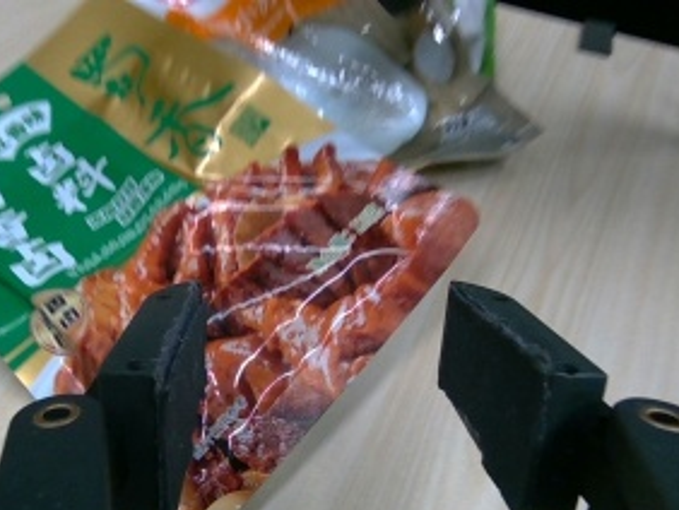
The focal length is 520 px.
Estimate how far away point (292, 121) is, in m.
0.224
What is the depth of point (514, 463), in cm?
7.8
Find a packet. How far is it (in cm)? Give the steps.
Position in the image: (131, 172)
Endpoints: (10, 365), (298, 102)
Size in the image = sqrt((298 - 10)^2 + (365 - 102)^2) = 390 px
Real size: about 15.4 cm
Depth = focal length * real size / size in the image = 520 * 15.4 / 390 = 20.5 cm
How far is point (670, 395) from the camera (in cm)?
19.0
